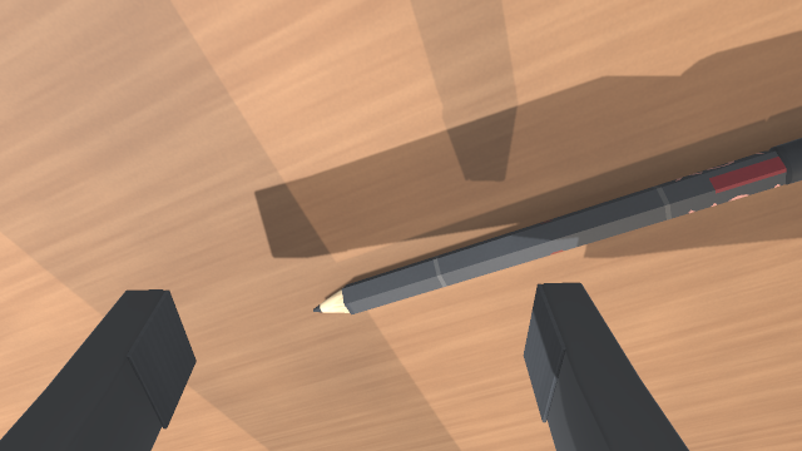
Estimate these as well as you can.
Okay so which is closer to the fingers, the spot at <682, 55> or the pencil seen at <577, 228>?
pencil seen at <577, 228>

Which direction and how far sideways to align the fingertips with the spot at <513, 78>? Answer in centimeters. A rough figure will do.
right by 3

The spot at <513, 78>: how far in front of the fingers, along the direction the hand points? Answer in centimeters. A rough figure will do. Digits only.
3

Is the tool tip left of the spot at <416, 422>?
Yes.

